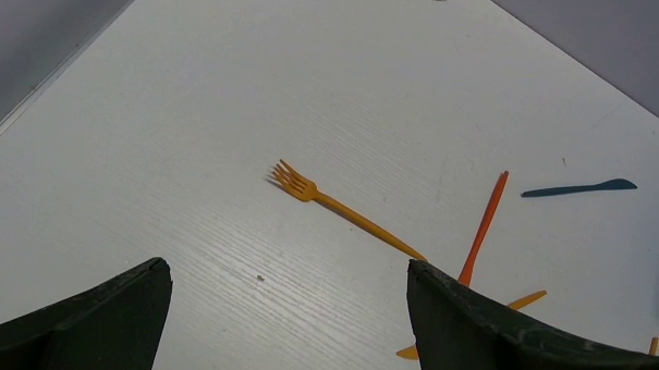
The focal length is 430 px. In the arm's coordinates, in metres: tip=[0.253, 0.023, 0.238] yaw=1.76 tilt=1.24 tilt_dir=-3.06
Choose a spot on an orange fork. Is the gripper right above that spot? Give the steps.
Orange fork: at (343, 209)
Where the gripper would land: (214, 328)
Offset right in the image ≈ 0.117 m
Offset up in the image ≈ 0.116 m
Image right, in the arm's axes = (cos(yaw), sin(yaw)) = (cos(1.76), sin(1.76)) = (-0.188, 0.982)
Image up, in the arm's axes = (-sin(yaw), cos(yaw)) = (-0.982, -0.188)
Move = offset right × image right + offset up × image up = 0.117 × (-0.188, 0.982) + 0.116 × (-0.982, -0.188) = (-0.136, 0.093) m
Target = tip + move = (0.253, 0.023) + (-0.136, 0.093) = (0.117, 0.116) m
Length of the move = √((-0.136)² + 0.093²) = 0.165 m
Lined up (within 0.02 m)? 0.165 ≥ 0.02, so no
